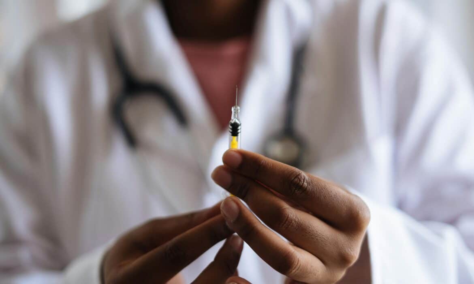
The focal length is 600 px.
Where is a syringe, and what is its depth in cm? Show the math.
Location: (234, 125)
Endpoints: (233, 148), (236, 86)
Size in pixels = √((236 - 233)² + (148 - 86)²) = 62 px
True size ≈ 4.3 cm
Depth = focal length × true size / size in pixels = 600 × 4.3 / 62 = 41.6 cm
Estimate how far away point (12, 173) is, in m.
0.695
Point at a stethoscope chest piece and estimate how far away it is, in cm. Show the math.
Location: (285, 148)
Endpoints: (265, 143), (303, 153)
Size in pixels = √((303 - 265)² + (153 - 143)²) = 39 px
True size ≈ 4.3 cm
Depth = focal length × true size / size in pixels = 600 × 4.3 / 39 = 66.2 cm
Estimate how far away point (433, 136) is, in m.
0.644
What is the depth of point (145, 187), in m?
0.675
